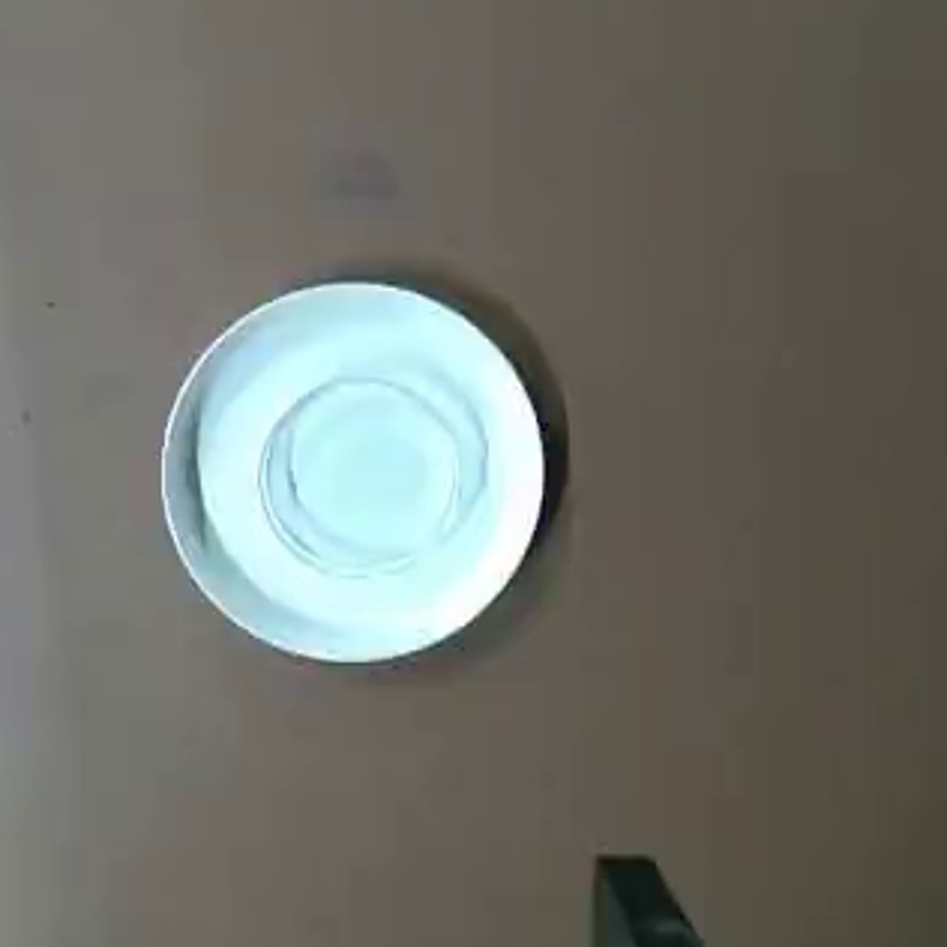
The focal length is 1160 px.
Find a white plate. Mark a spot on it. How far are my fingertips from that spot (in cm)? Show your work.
Where the fingertips would meet: pixel (261, 870), depth ≈ 15.6 cm
White plate: pixel (352, 451), depth ≈ 57.5 cm
Forward = object depth − fingertip depth = 57.5 − 15.6 = 41.9 cm
Right of the fingertips ≈ 2.2 cm
Down from the fingertips ≈ -6.1 cm
Distance = √(forward² + right² + down²) = √(41.9² + 2.2² + (-6.1)²) = 42.4 cm
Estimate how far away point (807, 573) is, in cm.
58.7
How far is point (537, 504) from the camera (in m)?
0.56
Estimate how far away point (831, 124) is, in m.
0.56
